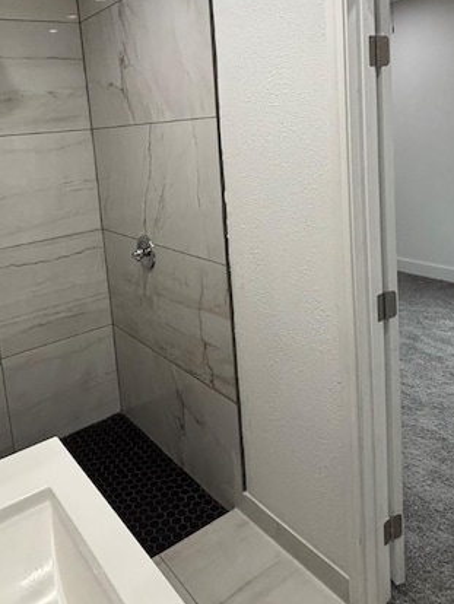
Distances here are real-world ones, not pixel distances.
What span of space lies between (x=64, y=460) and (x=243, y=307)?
2.76 feet

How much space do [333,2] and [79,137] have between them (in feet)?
5.42

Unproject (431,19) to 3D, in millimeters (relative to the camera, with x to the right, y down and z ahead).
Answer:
(1764, -2456, 4279)

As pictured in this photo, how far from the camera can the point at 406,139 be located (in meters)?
4.81

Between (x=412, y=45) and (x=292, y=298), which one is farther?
(x=412, y=45)

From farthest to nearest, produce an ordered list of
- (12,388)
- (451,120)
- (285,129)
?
(451,120) → (12,388) → (285,129)

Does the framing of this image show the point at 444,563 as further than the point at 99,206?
No

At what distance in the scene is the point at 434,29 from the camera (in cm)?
429

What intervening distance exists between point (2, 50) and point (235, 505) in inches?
89.9

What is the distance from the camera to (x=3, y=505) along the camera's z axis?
4.18ft

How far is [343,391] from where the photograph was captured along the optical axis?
172 cm

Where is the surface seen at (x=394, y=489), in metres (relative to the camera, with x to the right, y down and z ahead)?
(0.53, 0.57, 1.90)

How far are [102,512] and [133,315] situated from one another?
1.56 metres

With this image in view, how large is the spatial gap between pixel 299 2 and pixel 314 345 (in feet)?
3.47

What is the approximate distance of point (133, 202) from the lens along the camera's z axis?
95.8 inches

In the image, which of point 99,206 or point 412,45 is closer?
point 99,206

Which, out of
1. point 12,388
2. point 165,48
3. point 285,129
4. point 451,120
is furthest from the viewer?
point 451,120

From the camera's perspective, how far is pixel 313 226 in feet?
5.34

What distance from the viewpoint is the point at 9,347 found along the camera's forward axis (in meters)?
2.64

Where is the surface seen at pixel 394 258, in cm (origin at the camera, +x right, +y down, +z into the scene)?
(50, -15, 163)

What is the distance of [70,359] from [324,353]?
161 centimetres

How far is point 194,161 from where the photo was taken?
197 centimetres

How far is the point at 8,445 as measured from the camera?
2.77m
